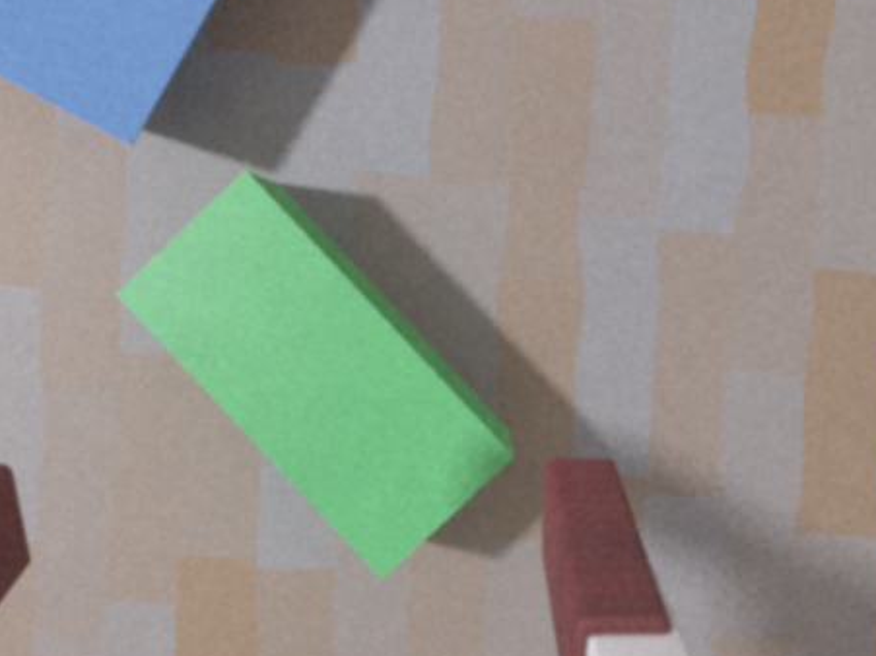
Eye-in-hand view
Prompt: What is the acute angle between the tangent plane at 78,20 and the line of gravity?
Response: 54°

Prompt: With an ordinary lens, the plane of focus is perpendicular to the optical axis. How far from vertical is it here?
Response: 85°

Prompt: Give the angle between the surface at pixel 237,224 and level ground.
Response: 0°

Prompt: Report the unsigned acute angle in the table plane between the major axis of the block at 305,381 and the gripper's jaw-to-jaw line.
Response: 48°

